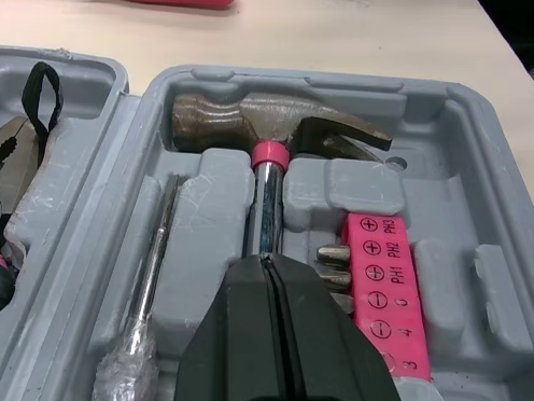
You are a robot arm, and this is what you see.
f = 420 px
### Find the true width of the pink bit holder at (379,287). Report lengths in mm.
17mm

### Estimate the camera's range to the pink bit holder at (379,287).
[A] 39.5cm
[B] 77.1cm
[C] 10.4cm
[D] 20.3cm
[C] 10.4cm

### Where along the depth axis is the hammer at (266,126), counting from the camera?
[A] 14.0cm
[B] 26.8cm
[A] 14.0cm

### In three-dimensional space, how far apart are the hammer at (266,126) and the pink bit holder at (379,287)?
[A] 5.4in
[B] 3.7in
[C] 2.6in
[C] 2.6in

